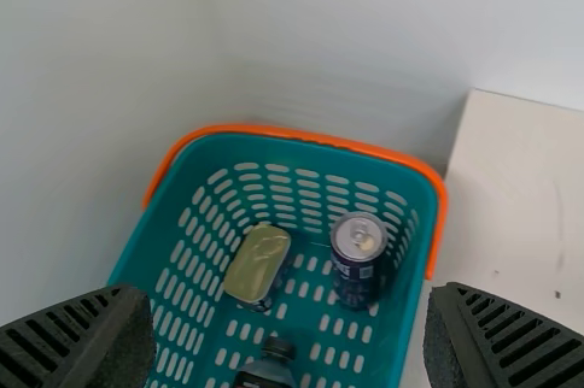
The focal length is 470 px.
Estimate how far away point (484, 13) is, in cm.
45.4
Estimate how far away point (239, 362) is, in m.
0.57
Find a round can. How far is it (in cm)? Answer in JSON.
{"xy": [360, 235], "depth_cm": 45.9}
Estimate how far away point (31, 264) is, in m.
0.44
